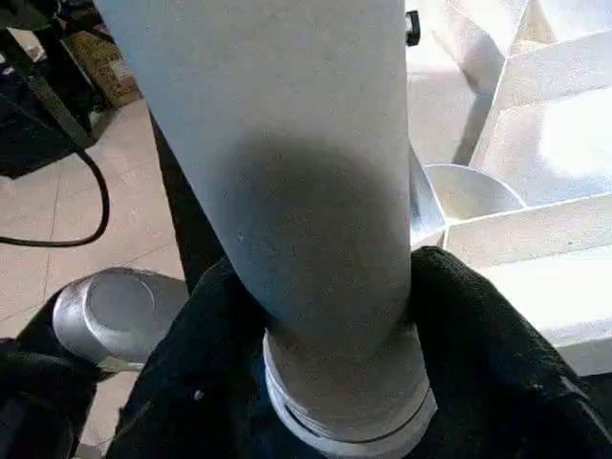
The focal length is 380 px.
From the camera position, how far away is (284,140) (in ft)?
0.181

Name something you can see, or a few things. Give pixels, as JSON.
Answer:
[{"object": "leg", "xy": [307, 191]}]

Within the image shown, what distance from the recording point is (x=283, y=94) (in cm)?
5.1

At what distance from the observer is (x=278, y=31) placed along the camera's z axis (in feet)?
0.150

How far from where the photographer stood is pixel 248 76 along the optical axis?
4.9cm
